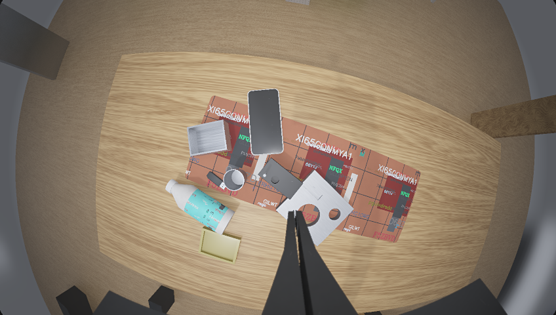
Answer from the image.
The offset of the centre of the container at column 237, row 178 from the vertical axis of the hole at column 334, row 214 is 22.0 centimeters.
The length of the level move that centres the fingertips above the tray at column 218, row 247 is 21.5 centimeters.
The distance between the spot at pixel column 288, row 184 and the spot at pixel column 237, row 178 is 11.5 centimeters.
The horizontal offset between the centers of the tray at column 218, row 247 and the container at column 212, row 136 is 24.2 centimeters.
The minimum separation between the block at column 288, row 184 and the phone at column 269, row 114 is 0.7 centimeters.
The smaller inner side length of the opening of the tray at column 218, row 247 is 5.8 centimeters.
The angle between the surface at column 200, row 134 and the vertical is 90°.
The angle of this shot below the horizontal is 89°.
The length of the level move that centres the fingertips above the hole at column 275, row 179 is 1.5 centimeters.
